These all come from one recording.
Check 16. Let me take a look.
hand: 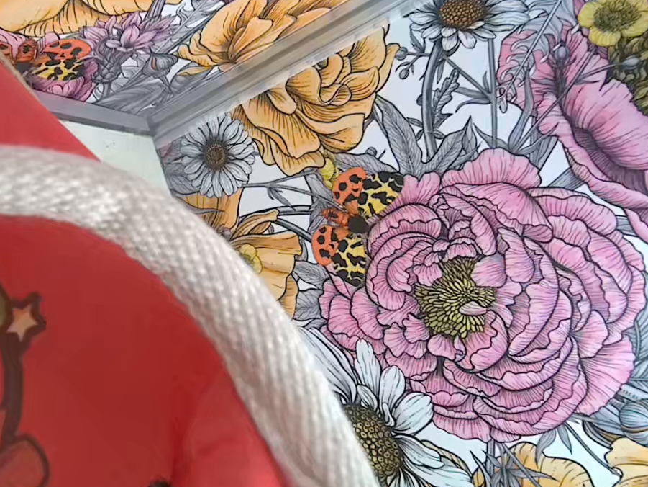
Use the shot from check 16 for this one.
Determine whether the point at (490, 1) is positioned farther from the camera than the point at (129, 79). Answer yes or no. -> Yes
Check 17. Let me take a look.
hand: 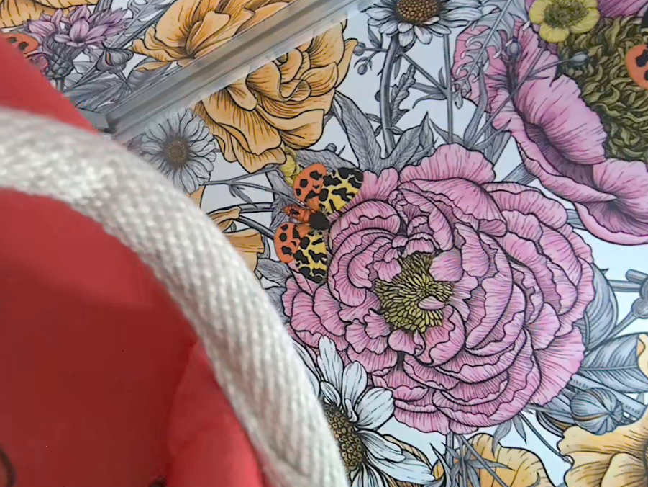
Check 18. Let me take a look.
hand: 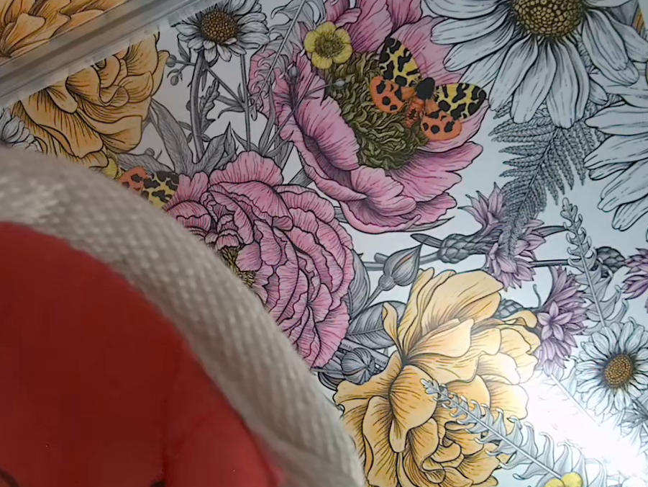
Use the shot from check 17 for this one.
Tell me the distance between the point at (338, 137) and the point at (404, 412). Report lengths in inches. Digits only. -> 14.3
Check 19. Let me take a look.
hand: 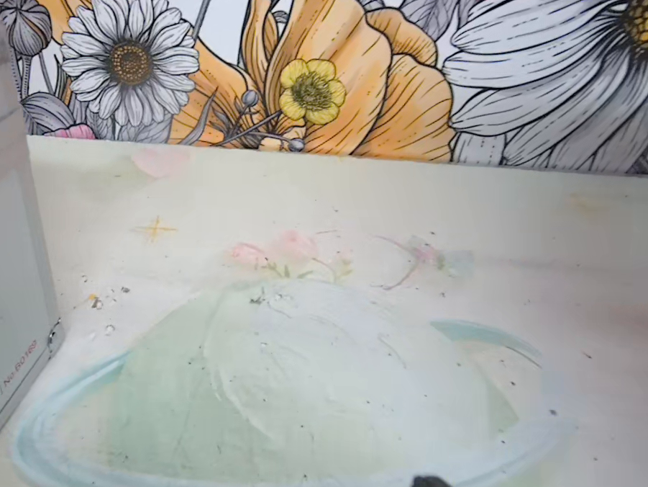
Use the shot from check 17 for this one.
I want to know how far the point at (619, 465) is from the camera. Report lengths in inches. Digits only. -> 27.7
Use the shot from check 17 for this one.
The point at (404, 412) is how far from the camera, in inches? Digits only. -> 28.6
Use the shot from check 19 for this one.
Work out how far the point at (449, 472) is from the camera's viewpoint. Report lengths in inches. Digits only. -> 9.3
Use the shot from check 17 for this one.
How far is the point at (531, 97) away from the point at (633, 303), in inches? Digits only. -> 9.8
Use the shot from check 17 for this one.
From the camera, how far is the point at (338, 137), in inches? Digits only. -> 27.2
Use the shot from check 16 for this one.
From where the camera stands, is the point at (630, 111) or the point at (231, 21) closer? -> point at (231, 21)
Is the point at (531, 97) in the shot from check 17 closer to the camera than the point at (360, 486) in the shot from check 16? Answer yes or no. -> No
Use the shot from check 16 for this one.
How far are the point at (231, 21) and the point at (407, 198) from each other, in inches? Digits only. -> 12.7
